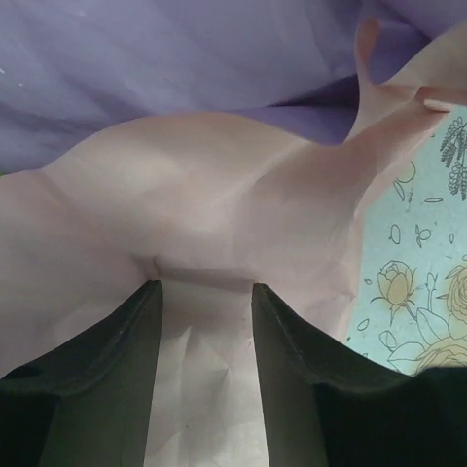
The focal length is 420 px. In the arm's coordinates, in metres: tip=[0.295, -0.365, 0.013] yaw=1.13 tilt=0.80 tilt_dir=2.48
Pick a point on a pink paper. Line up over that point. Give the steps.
Pink paper: pixel (201, 201)
Where the gripper would land: (205, 287)
Error right in the picture ~ -0.002 m
Error up in the picture ~ 0.031 m
Picture right, in the arm's axes = (cos(yaw), sin(yaw)) = (cos(1.13), sin(1.13)) = (0.427, 0.904)
Picture up, in the arm's axes = (-sin(yaw), cos(yaw)) = (-0.904, 0.427)
Move = error right * picture right + error up * picture up = -0.002 * (0.427, 0.904) + 0.031 * (-0.904, 0.427) = (-0.029, 0.011) m
Goal = tip + move = (0.295, -0.365) + (-0.029, 0.011) = (0.266, -0.354) m
Length of the move = sqrt((-0.029)**2 + 0.011**2) = 0.031 m
Lined up before moving (within 0.02 m)? 0.031 >= 0.02, so no
